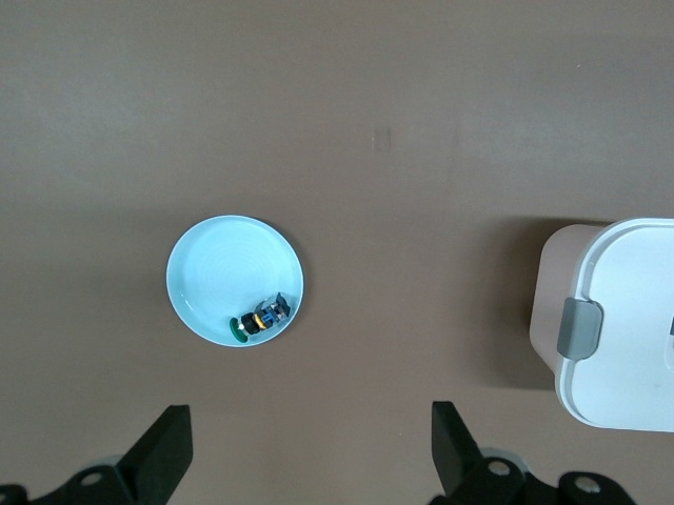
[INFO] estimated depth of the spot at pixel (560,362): 0.425 m
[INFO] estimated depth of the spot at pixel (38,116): 0.527 m
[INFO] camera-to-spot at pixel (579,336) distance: 0.408 m
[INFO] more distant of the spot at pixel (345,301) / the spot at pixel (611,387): the spot at pixel (345,301)
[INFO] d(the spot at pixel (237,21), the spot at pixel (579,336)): 0.532 m
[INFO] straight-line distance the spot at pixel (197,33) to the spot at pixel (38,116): 0.236 m
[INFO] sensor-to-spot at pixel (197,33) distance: 0.505 m
